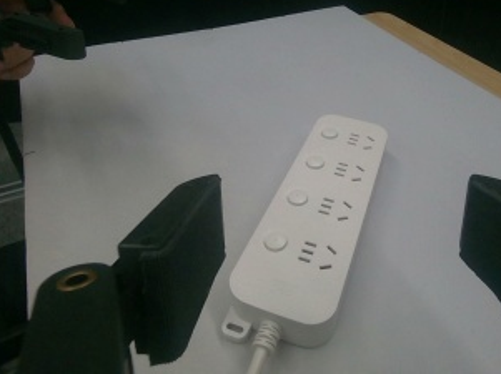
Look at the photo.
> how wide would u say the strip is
0.066 meters
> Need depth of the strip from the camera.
0.252 meters
